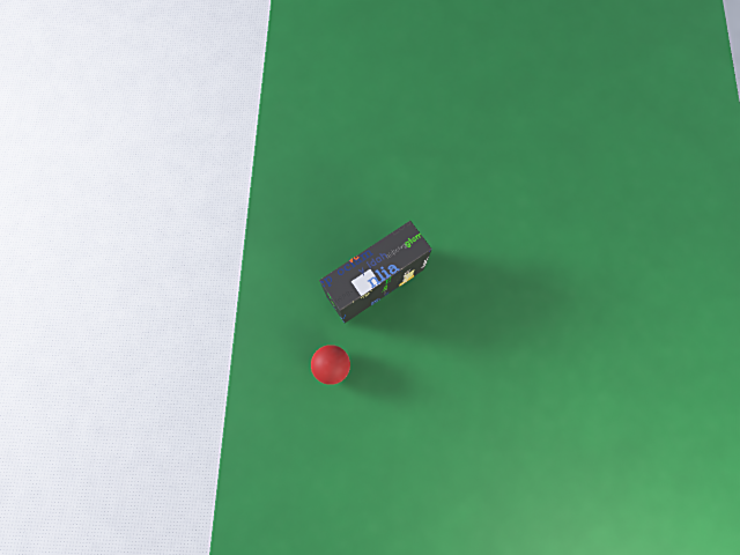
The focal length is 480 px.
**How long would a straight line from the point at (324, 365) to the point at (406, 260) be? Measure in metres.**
0.138

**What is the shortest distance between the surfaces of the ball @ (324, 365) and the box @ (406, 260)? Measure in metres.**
0.028

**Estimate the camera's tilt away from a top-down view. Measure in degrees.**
14

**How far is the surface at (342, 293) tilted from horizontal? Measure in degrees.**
0

